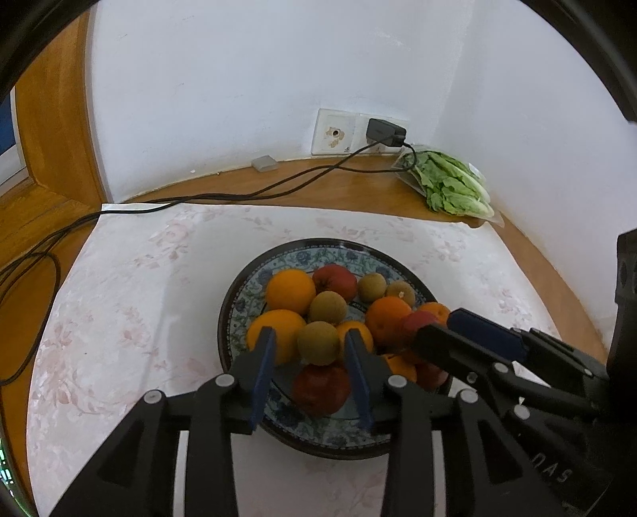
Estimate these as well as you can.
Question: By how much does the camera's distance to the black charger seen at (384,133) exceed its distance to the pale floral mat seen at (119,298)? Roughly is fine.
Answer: 217 mm.

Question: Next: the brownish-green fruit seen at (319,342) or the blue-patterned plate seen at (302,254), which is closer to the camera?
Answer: The brownish-green fruit.

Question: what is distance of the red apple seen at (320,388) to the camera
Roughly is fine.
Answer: 117 mm.

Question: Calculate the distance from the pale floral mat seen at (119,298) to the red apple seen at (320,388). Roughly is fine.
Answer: 169 mm.

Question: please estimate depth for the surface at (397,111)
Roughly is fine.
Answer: 412 mm.

